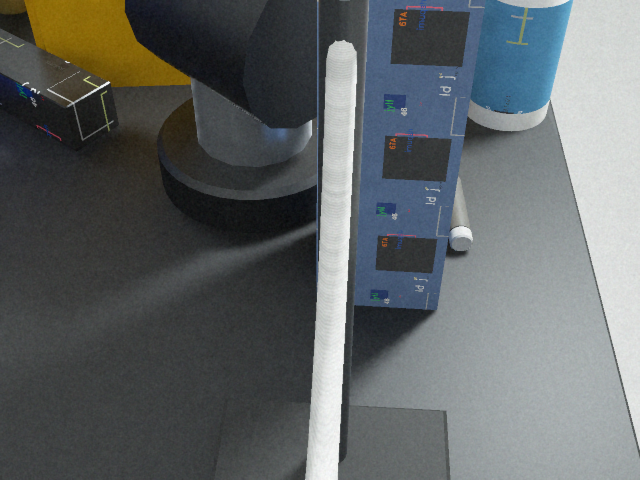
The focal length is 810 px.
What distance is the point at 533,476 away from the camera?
1.270 feet

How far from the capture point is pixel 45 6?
22.75 inches

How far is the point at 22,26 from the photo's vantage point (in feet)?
2.28

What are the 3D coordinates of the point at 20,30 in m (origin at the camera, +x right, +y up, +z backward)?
(-0.256, 0.179, -0.690)

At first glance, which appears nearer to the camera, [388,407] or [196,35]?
[388,407]

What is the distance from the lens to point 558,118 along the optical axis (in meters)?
1.93

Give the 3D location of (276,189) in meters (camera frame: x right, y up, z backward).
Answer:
(-0.026, 0.030, -0.486)

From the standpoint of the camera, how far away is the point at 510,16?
20.79 inches

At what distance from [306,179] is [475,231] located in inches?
4.43

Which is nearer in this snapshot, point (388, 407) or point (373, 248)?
point (388, 407)

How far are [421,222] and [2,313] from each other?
0.24 metres

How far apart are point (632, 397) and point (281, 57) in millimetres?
1126

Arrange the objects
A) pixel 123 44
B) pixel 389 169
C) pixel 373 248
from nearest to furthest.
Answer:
pixel 389 169 < pixel 373 248 < pixel 123 44

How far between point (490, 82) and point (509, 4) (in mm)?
60

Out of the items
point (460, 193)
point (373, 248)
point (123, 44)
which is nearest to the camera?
point (373, 248)

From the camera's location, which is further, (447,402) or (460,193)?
(460,193)

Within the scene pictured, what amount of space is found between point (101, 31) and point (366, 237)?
29.2cm

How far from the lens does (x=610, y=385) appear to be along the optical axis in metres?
0.43

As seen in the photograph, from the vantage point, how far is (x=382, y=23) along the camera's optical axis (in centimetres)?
34.0

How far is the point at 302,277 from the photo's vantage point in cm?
48.1

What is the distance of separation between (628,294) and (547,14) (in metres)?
1.11

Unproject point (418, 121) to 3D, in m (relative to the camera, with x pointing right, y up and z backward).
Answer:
(0.046, 0.055, -0.373)

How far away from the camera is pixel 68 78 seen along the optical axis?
56.7 centimetres
